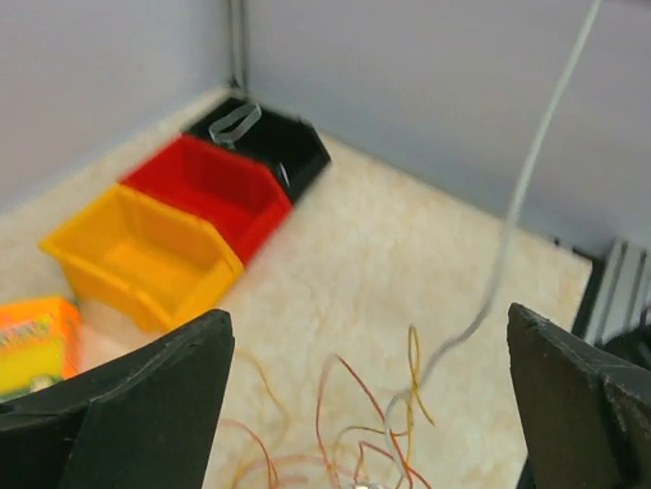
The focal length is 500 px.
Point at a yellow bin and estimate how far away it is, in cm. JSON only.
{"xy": [134, 254], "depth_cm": 62.7}
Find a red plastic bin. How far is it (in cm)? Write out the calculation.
Position in the image: (197, 178)
Opposite edges: (158, 152), (275, 228)
Apparent span = √((275 − 158)² + (228 − 152)²) = 140 px
True span ≈ 18.2 cm
Depth = focal length × true span ÷ apparent span = 500 × 18.2 ÷ 140 = 65.0 cm
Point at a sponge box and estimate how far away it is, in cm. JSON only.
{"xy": [27, 341], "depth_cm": 46.3}
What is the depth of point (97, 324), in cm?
55.9
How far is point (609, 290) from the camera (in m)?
0.703
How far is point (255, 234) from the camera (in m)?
0.626
